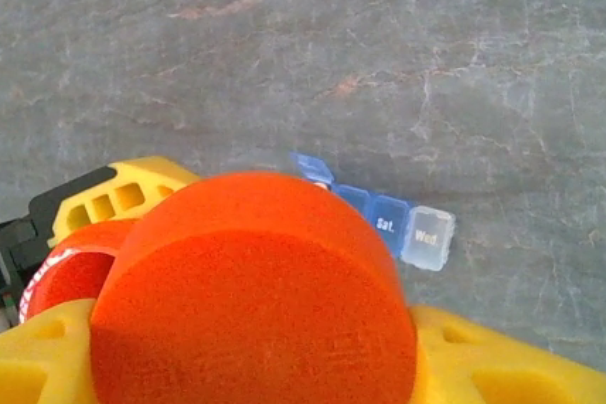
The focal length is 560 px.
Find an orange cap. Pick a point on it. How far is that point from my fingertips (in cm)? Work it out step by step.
Where the fingertips would meet: at (264, 337), depth ≈ 9.3 cm
Orange cap: at (254, 342), depth ≈ 8.2 cm
Forward = object depth − fingertip depth = 8.2 − 9.3 = -1.1 cm
Right of the fingertips ≈ -0.2 cm
Down from the fingertips ≈ -0.3 cm
Distance = √(forward² + right² + down²) = √((-1.1)² + (-0.2)² + (-0.3)²) = 1.2 cm
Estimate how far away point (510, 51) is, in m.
0.37
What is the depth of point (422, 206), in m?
0.40
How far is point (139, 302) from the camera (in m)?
0.08
